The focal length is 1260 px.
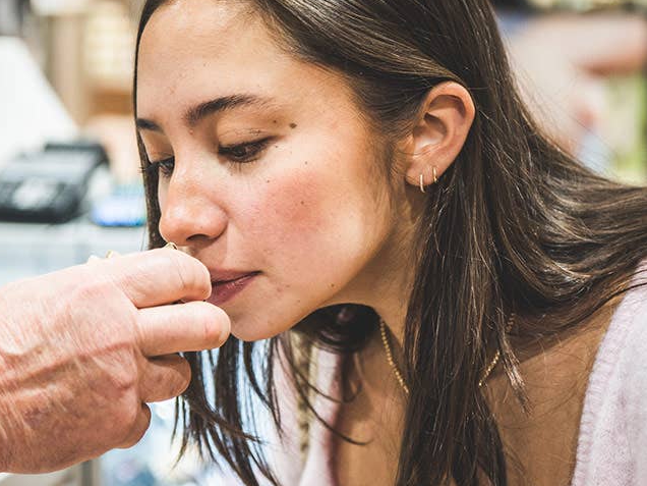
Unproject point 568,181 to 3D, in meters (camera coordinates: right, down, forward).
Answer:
(0.27, -0.07, 1.43)

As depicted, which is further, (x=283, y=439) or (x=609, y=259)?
(x=283, y=439)

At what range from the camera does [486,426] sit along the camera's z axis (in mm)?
1300

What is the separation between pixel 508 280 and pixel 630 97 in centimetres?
305

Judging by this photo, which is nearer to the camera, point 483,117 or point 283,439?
point 483,117

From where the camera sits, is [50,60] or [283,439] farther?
[50,60]

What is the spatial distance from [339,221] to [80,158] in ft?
4.86

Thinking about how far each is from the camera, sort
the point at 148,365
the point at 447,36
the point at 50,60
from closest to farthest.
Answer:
the point at 148,365
the point at 447,36
the point at 50,60

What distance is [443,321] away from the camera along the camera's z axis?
130 centimetres

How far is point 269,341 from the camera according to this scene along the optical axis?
1564 mm

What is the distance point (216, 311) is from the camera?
107 cm

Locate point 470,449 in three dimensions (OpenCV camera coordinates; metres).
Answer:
(0.15, 0.21, 1.30)

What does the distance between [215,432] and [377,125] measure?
1.43 ft

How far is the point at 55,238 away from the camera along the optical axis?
2326 millimetres

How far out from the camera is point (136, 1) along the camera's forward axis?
139 cm

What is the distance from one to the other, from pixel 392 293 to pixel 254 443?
297 millimetres

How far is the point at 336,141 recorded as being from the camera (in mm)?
1196

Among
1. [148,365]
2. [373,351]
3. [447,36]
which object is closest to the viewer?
[148,365]

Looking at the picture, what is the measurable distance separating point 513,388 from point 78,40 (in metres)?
6.64

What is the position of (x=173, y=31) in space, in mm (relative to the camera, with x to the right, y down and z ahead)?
(-143, -201, 1202)

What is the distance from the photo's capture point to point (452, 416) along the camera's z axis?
4.23ft

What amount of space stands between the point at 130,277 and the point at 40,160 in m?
1.62

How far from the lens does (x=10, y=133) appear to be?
2856 mm
